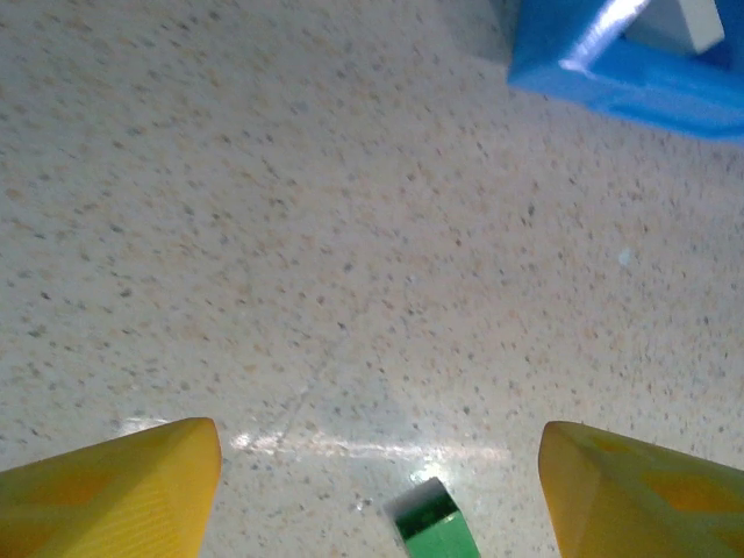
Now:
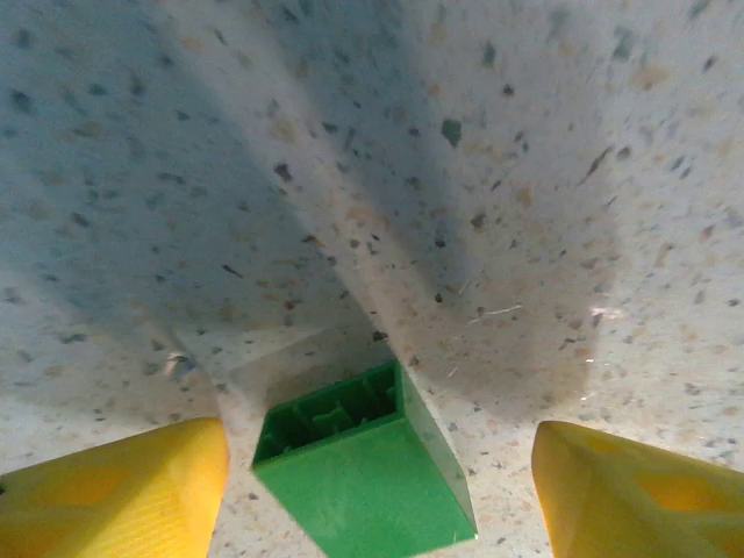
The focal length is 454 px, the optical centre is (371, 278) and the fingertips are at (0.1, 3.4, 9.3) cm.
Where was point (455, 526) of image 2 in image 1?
[470, 553]
